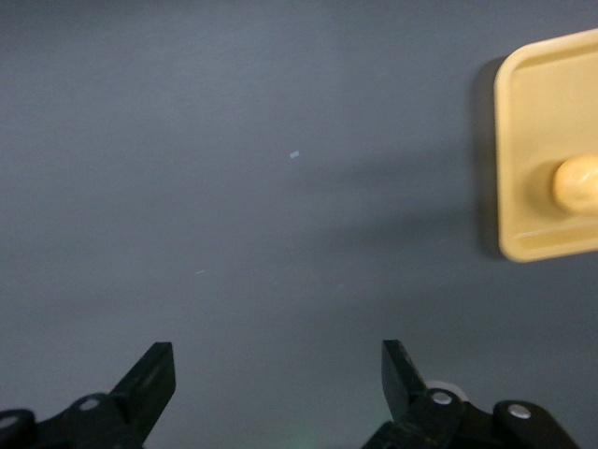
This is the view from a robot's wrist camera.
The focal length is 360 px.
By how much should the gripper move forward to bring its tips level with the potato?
About 0.267 m
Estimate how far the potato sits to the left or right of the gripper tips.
Right by 0.333 m
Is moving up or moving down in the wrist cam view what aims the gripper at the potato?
Up
